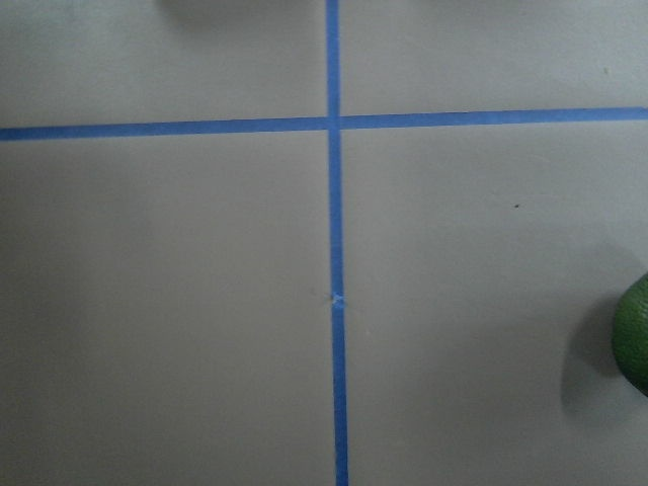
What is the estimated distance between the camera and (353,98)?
356 mm

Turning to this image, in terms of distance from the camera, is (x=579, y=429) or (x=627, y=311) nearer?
(x=627, y=311)

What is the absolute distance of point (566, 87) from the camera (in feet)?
1.156

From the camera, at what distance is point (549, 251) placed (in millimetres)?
354

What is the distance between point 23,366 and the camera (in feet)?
1.189

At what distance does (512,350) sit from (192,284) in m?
0.247

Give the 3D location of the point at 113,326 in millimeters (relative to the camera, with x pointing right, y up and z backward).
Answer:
(-161, -62, -361)

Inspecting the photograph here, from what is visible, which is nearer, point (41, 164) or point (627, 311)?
point (627, 311)

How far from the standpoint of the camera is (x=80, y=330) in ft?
1.186

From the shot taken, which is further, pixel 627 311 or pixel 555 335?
pixel 555 335

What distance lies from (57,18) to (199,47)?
0.372 ft

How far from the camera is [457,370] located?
356 mm

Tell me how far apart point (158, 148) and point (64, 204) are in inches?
3.32

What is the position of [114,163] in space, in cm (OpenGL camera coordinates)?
(-16.0, 6.3, -36.0)

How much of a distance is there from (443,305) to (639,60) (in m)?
0.235

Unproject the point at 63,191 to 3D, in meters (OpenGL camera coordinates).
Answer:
(-0.200, 0.041, -0.361)

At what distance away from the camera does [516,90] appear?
1.159 ft

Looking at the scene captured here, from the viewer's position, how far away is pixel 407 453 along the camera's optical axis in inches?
14.07

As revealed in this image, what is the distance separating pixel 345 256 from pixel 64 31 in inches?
10.89

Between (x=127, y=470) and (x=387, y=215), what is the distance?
0.280 m

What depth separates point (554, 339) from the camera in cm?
35.4
